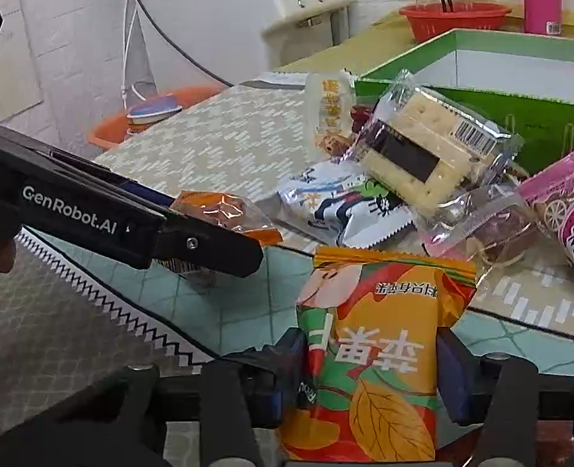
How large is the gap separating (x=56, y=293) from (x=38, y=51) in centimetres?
86.0

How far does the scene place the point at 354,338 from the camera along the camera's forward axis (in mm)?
136

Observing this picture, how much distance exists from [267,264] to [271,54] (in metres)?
0.644

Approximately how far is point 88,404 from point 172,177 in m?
0.334

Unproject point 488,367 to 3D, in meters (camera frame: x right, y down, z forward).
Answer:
(0.043, 0.030, 0.091)

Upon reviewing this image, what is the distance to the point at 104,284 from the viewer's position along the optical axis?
280 millimetres

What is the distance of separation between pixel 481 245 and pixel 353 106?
0.466 ft

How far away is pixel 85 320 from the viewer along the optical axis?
0.250m

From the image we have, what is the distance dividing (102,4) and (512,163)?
3.510 feet

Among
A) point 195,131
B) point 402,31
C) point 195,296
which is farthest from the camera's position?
point 402,31

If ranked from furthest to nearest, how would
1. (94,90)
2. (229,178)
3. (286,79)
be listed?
(94,90), (286,79), (229,178)

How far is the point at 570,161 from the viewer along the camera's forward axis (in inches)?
7.83

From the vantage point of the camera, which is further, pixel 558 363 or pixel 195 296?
pixel 195 296

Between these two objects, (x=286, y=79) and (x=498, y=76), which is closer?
(x=498, y=76)

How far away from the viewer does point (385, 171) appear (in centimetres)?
25.7

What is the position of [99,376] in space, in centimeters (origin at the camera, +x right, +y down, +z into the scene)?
(-9.7, 7.0, 21.0)

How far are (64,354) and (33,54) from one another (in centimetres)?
92.4

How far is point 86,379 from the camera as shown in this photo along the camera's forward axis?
20.8cm

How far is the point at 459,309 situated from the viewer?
15.0 centimetres

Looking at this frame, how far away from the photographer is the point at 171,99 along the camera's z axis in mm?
890

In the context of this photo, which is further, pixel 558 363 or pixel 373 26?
pixel 373 26

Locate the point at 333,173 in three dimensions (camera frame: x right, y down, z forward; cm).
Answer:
(2.9, -3.8, 28.4)

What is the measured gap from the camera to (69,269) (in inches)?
11.85
